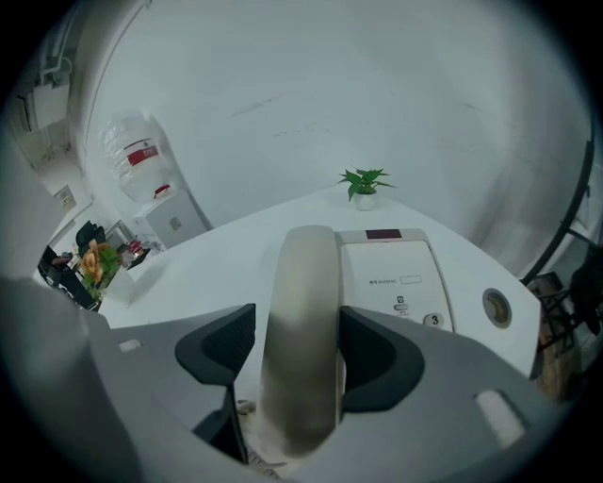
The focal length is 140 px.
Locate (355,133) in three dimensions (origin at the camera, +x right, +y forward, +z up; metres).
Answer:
(0.171, 0.364, 0.323)

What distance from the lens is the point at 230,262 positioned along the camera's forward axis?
250 mm

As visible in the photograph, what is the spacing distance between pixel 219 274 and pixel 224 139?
521mm

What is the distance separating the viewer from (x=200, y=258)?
0.27 metres

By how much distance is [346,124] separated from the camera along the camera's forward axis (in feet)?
1.16

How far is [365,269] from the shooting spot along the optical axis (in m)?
0.11

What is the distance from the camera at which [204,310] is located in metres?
0.18

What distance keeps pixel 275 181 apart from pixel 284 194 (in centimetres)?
6.2

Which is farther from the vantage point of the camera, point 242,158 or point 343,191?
point 242,158

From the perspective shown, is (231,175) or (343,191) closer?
(343,191)

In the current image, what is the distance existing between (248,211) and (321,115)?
0.50 metres

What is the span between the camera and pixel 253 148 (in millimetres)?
461

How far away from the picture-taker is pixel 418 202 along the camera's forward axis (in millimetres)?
441

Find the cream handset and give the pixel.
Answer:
(301, 322)

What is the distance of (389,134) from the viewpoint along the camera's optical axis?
33.7 cm

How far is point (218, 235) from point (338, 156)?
0.43 m

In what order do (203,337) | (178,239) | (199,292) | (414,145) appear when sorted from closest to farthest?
1. (203,337)
2. (199,292)
3. (414,145)
4. (178,239)

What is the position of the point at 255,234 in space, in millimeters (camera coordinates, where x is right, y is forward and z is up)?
(-98, 308, 9)
